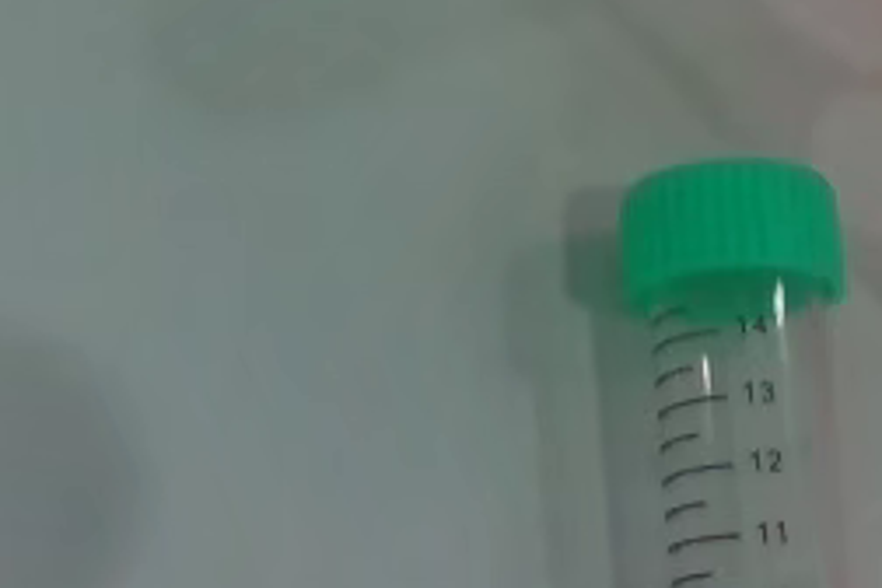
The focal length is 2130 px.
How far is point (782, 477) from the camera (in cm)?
19.9
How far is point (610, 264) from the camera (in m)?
0.21
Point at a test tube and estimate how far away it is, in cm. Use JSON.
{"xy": [733, 253], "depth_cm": 19.4}
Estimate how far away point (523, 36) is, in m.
0.22
